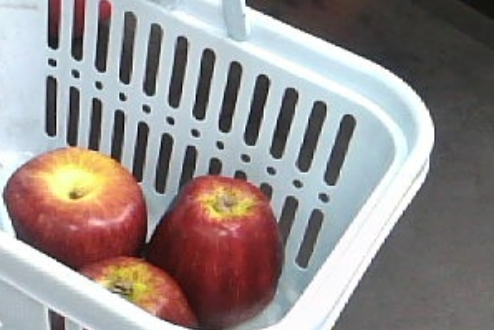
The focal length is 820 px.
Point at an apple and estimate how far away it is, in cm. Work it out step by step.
Position in the image: (219, 241)
Edge pixels: (179, 191), (266, 304)
Apparent span = sqrt((266 - 179)**2 + (304 - 191)**2) = 143 px
Real span ~ 7.4 cm
Depth = focal length * real span / apparent span = 820 * 7.4 / 143 = 42.4 cm
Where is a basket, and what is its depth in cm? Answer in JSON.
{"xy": [27, 37], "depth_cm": 46.4}
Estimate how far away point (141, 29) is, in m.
0.425
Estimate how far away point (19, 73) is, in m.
0.478
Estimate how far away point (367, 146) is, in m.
0.395
